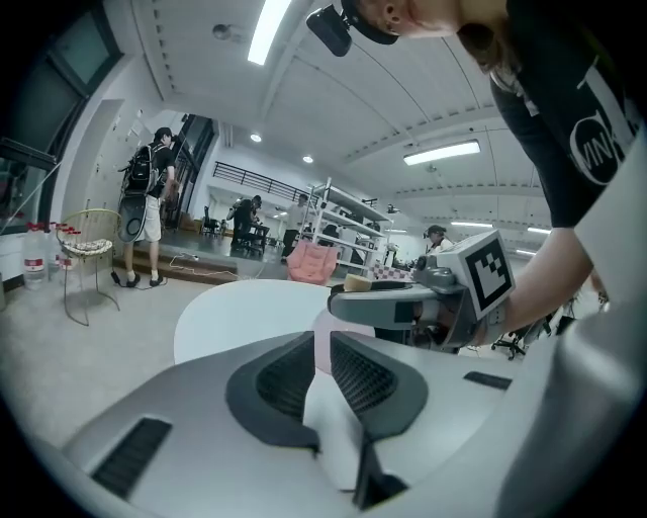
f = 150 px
depth from camera for the point at (x=228, y=259)
Use meters. Round it. ~2.3 m
depth from camera for the point at (x=419, y=142)
Use meters. Round it. ~1.8 m
depth from camera for the cap at (x=356, y=282)
Use meters. Round it. ~0.2 m
